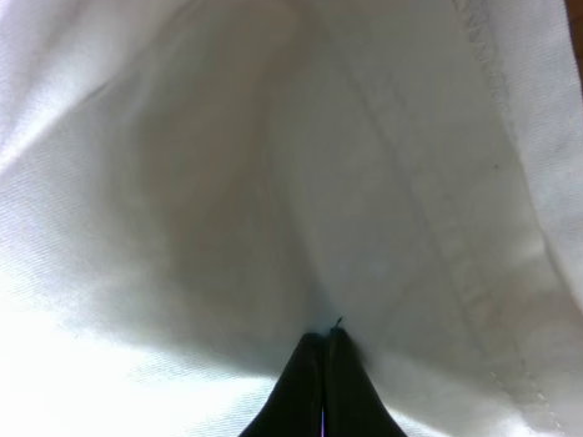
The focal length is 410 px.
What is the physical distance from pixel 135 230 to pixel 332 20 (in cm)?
6.1

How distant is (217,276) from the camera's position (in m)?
0.094

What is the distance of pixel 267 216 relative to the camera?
89 millimetres

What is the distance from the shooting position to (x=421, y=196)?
0.081 m

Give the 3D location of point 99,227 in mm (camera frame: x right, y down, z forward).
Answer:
(-43, 2, 94)

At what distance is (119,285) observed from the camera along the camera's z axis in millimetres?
98

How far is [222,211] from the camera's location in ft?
0.295

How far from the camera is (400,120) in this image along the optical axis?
0.077m

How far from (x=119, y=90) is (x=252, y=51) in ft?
0.094

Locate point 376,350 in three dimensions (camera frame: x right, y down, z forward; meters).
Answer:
(0.020, 0.030, 0.092)

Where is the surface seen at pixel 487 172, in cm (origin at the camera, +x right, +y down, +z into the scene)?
(3.9, -0.9, 7.7)

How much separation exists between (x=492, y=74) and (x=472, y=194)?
0.023 metres

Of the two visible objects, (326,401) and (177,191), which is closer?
(326,401)

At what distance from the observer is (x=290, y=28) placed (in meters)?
0.075

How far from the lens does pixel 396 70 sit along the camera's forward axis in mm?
74

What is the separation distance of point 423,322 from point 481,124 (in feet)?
0.144

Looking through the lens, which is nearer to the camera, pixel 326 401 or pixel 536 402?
pixel 326 401

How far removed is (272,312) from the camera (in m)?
0.095

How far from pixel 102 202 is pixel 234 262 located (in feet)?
0.103

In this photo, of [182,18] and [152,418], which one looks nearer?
[182,18]
